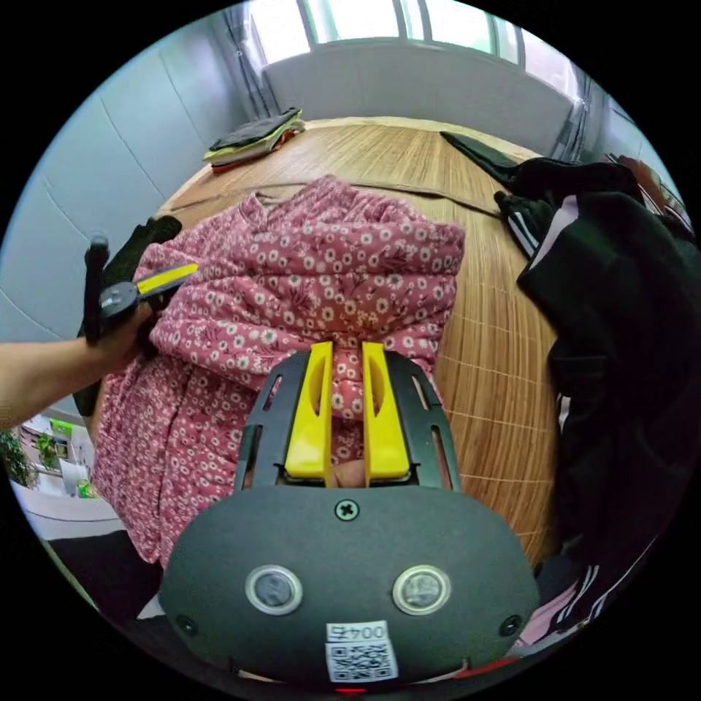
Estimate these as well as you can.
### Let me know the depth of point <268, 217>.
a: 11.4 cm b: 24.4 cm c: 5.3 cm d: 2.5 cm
b: 24.4 cm

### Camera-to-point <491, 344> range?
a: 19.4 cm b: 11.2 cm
a: 19.4 cm

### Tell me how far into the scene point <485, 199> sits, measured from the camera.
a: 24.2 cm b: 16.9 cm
a: 24.2 cm

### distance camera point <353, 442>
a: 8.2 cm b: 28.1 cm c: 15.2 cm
c: 15.2 cm

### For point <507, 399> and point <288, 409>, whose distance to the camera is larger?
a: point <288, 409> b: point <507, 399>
b: point <507, 399>

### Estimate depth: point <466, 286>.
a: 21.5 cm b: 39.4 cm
a: 21.5 cm

